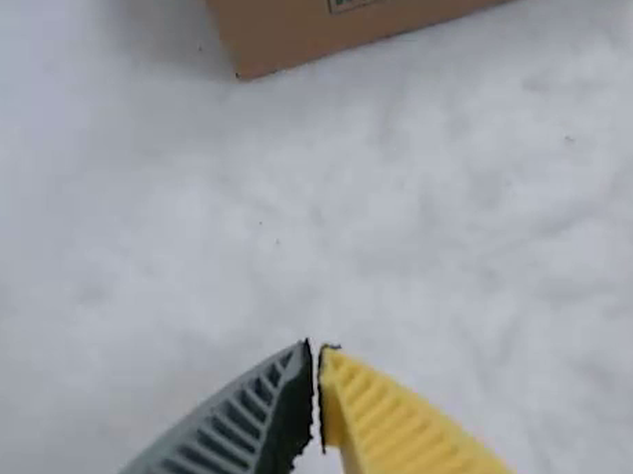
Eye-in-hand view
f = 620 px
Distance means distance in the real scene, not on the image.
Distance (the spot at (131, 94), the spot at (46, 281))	7.5 cm
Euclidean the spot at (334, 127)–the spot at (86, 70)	10.3 cm
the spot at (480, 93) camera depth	19.9 cm
